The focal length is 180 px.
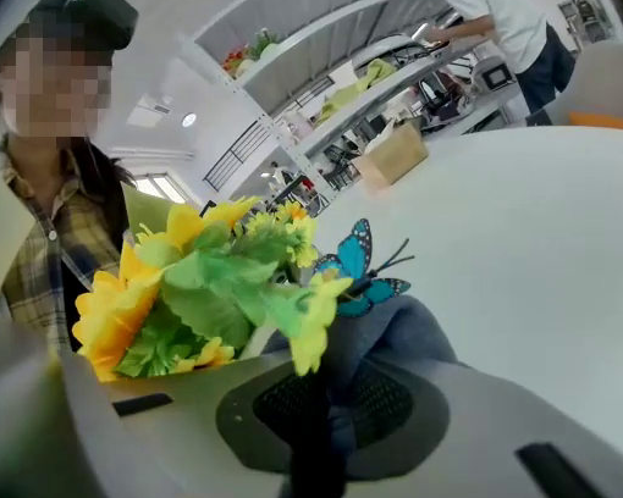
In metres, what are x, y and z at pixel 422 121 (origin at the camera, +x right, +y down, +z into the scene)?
(0.644, -0.787, 0.863)

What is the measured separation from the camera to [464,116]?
2.168 ft

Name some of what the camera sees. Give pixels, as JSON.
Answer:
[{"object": "butterfly", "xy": [356, 266]}, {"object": "cloth", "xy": [411, 327]}]

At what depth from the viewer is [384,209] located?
1.042 ft

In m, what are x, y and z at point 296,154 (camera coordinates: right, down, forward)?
(-0.073, -0.410, 0.755)

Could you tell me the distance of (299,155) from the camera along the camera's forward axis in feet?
2.48

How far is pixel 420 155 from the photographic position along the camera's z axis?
306 mm

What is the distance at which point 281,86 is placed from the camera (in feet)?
2.96

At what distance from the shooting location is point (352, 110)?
677 mm

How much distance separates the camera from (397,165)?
0.32 m

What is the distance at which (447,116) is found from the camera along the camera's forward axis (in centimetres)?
70.4
